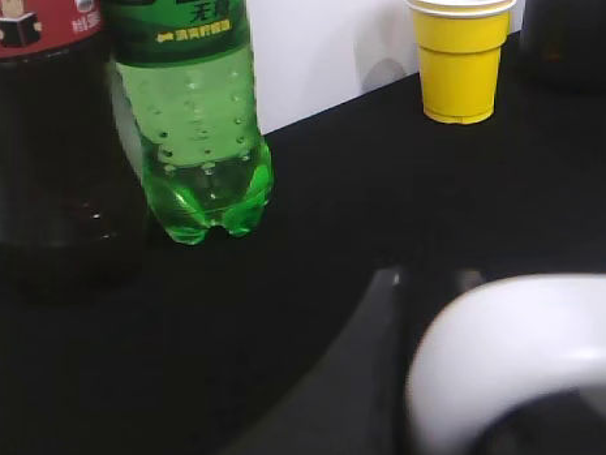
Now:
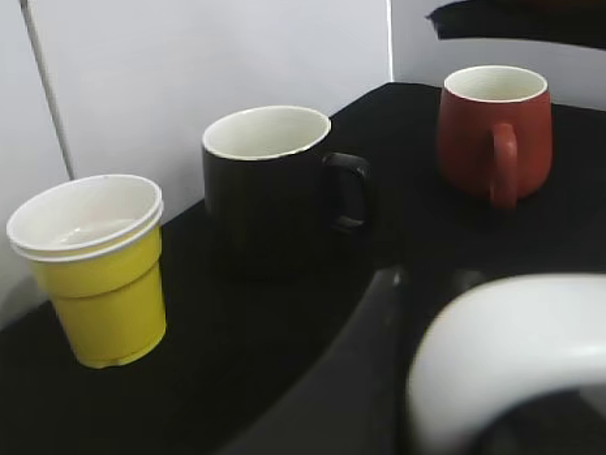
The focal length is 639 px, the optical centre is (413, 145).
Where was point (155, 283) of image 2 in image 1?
[494, 64]
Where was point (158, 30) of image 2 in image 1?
out of view
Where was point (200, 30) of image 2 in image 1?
out of view
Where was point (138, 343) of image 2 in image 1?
[479, 108]
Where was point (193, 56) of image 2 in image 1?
out of view
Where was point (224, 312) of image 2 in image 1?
[538, 105]
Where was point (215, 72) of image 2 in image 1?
out of view
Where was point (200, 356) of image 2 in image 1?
[526, 126]
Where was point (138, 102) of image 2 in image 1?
out of view
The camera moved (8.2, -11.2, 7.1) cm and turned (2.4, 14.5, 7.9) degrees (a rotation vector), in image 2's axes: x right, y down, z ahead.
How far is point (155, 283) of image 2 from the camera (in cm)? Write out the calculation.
Same point in image 1: (494, 64)
Lens distortion: small
Without the rotation = (494, 64) rotated by (-2.4, -14.5, -7.9) degrees = (322, 92)
Parallax in y = 92 - 283 = -191 px
Pixels from centre = 92 - 145 = -53 px
Depth = (focal length * move down - pixels from centre * move ahead) / parallax = (639 * (-11.2) - (-53) * 7.1) / (-191) = (-7156.8 - (-376.3)) / (-191) = -6780.5 / (-191) = 35.5 cm
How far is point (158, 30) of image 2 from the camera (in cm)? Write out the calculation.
Same point in image 1: out of view, so can't triangulate
Estimated depth ≈ 44.1 cm
